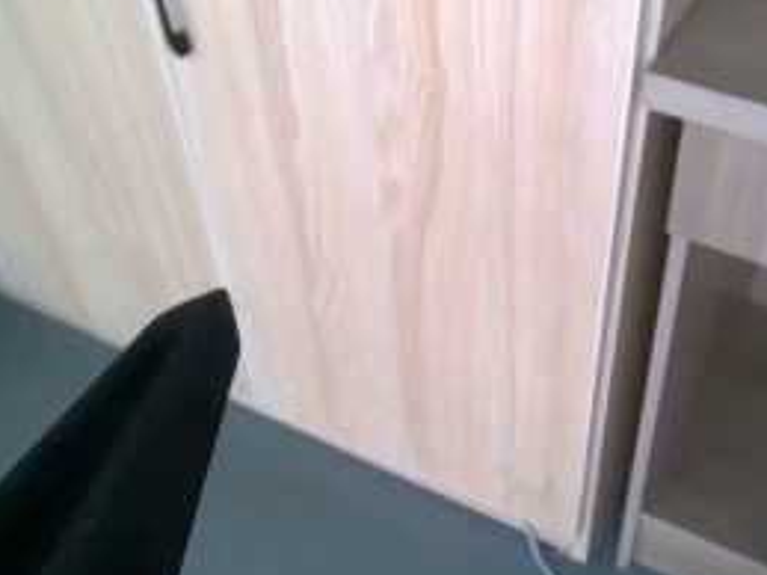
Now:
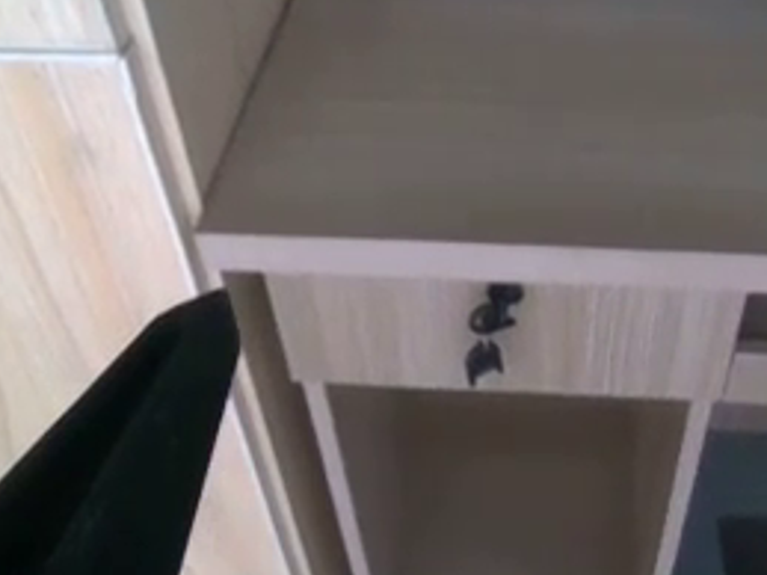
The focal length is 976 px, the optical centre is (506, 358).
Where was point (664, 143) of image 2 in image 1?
out of view
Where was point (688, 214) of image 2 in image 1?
out of view
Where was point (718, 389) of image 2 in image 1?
out of view
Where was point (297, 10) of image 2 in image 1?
out of view
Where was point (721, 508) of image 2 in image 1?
out of view
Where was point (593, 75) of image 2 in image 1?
out of view
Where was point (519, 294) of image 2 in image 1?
out of view
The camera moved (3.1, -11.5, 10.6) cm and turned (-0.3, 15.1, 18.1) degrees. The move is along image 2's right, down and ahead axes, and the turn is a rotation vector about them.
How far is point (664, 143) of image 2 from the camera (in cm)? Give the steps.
Same point in image 1: out of view, so can't triangulate
Estimated depth ~ 58.0 cm
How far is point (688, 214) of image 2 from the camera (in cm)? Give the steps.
Same point in image 1: out of view, so can't triangulate
Estimated depth ~ 54.0 cm
